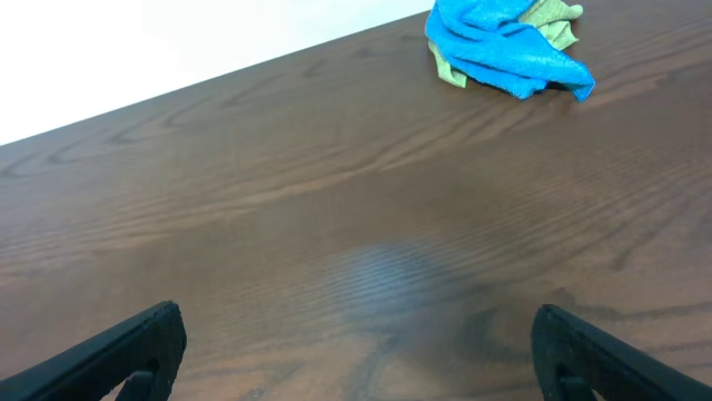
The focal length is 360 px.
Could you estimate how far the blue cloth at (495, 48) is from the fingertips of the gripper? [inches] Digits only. 17.0
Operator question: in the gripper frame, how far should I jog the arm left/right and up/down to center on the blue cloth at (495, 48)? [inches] right by 6.6, up by 2.2
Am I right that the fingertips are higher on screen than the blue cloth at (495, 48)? no
